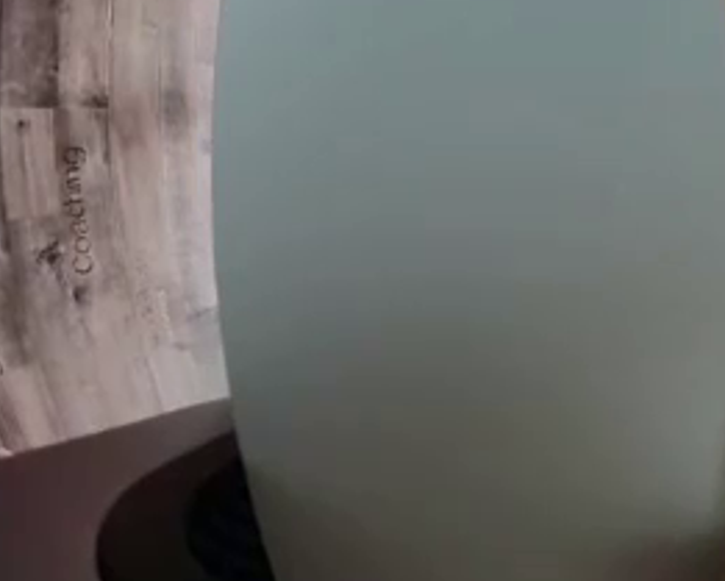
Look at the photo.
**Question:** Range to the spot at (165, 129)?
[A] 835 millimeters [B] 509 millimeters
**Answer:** A

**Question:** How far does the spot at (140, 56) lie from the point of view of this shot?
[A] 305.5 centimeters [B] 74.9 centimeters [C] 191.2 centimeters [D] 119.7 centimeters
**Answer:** B

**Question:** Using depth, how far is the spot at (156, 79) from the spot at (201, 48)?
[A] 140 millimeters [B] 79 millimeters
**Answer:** A

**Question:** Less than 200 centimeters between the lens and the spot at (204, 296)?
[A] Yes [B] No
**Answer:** A

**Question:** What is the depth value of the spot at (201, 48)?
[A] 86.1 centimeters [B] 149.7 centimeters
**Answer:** A

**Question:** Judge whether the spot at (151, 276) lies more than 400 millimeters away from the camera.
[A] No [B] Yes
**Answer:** B

